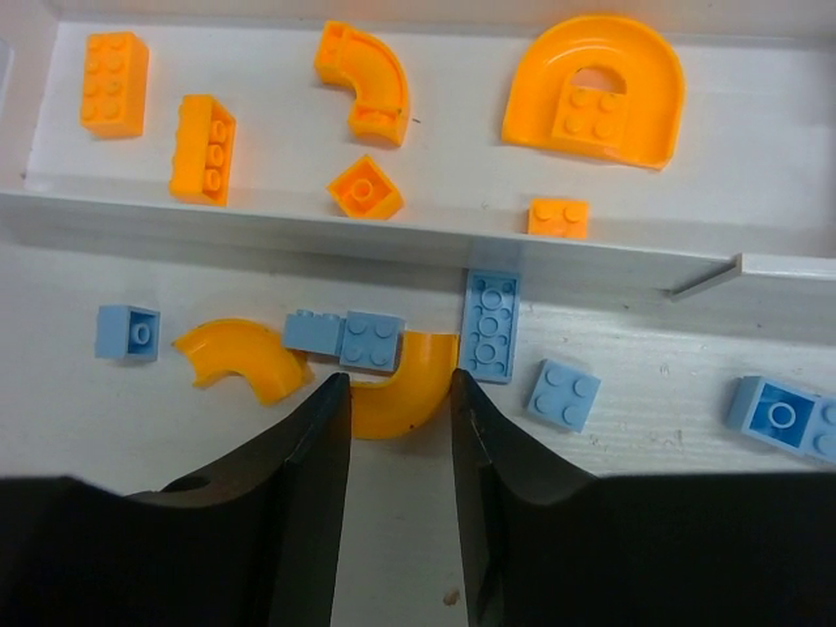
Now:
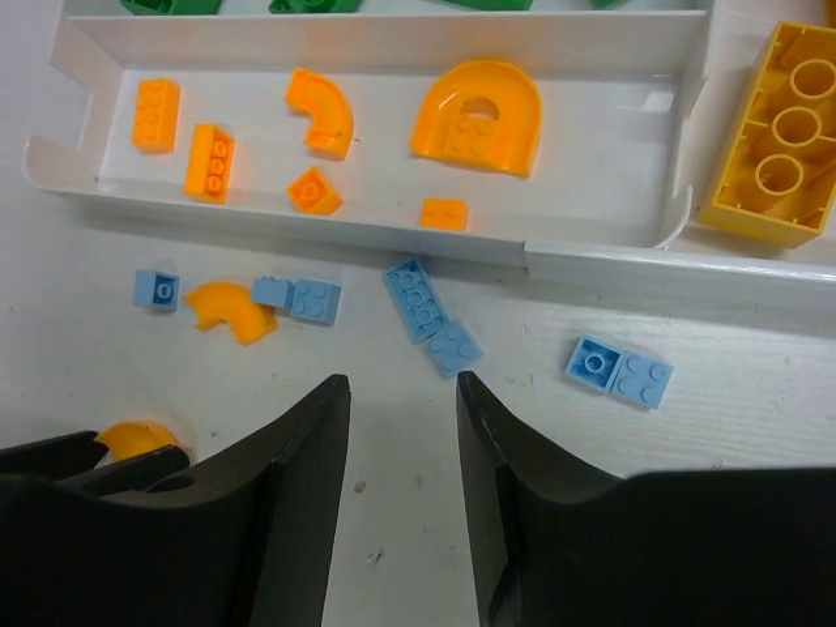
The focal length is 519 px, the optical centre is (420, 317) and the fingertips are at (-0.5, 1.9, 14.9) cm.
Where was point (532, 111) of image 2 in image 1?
[670, 83]
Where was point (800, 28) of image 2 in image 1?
out of view
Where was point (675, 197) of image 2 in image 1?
out of view
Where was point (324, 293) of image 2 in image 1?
[391, 331]
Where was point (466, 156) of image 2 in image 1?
[585, 141]
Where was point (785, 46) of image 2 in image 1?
out of view
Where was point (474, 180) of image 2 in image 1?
[587, 175]
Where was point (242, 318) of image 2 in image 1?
[264, 369]
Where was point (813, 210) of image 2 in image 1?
out of view
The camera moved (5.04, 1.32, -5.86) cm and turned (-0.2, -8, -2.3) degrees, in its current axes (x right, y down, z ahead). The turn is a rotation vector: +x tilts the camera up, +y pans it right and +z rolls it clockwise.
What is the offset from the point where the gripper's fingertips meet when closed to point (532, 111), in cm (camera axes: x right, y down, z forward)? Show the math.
In image 1: (670, 83)
Lens distortion: small
Corrected for the turn = (670, 83) rotated by (0.2, 8, 2.3) degrees = (777, 74)
Disparity in x = 777 - 532 = 245 px
Pixels from centre = 777 - 420 = 357 px
Depth = (focal length * move right - pixels from centre * move ahead) / disparity = (519 * 5.04 - 357 * (-5.86)) / 245 = (2615.76 - (-2092.02)) / 245 = 4707.78 / 245 = 19.2 cm
Right of the camera = (x - centre x) * depth / focal length = (532 - 420) * 19.2 / 519 = 4.1 cm
Down from the camera = (y - centre y) * depth / focal length = (111 - 317) * 19.2 / 519 = -7.6 cm
Offset = (right, down, depth) - fingertips = (4.1, -7.6, 19.2) - (-0.5, 1.9, 14.9) = (4.6, -9.5, 4.3) cm
Would the fingertips close on that exact spot? no
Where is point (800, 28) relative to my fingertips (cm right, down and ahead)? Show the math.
In image 1: out of view, so can't triangulate
Depth ≈ 15.9 cm
Right of the camera ≈ 11.8 cm
Down from the camera ≈ -9.0 cm
Offset = (right, down, depth) - fingertips = (11.8, -9.0, 15.9) - (-0.5, 1.9, 14.9) = (12.3, -10.9, 1.0) cm
Would the fingertips close on that exact spot? no
